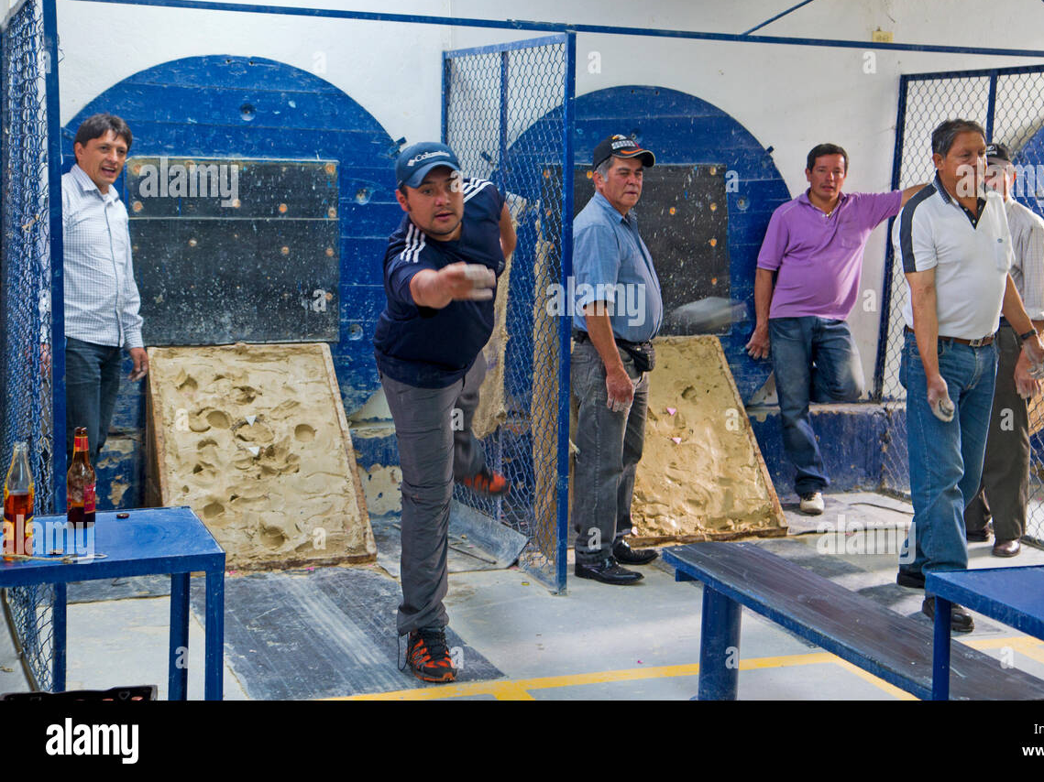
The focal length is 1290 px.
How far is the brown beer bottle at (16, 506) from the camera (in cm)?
353.7
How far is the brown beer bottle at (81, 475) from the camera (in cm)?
369.3
